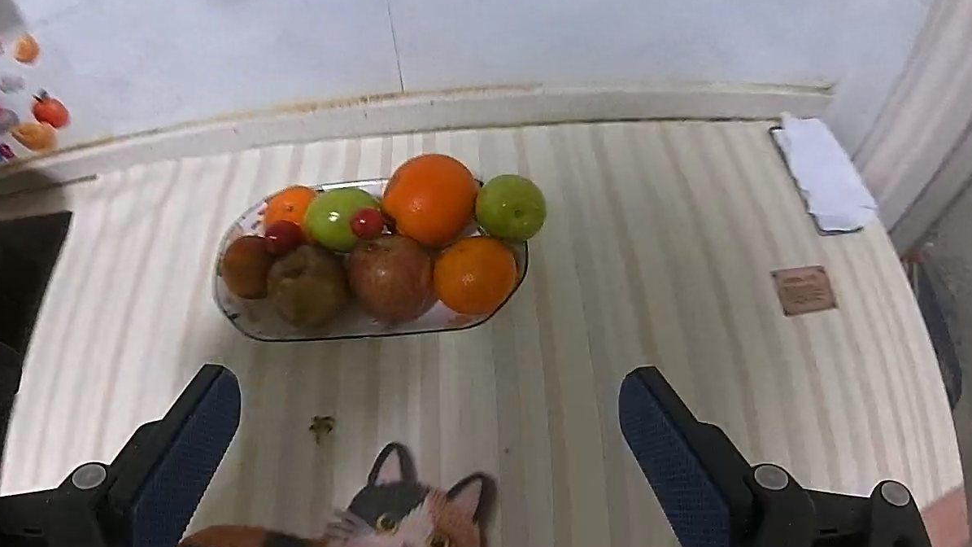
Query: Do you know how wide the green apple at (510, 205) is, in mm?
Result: 54 millimeters
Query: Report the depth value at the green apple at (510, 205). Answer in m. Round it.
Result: 0.38 meters
